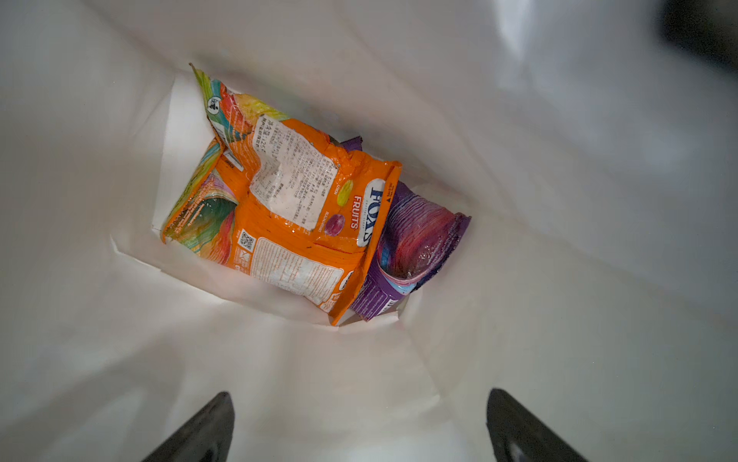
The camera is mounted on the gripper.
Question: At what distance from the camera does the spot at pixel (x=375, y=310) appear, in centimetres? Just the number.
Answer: 22.6

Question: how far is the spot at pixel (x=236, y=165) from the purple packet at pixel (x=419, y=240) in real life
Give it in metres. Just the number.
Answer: 0.153

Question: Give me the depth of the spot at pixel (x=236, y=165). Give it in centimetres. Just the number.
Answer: 20.1

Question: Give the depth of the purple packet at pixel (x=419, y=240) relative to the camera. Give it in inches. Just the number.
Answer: 7.9

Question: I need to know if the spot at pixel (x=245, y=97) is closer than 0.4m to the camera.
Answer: yes

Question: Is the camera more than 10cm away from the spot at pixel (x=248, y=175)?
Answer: yes

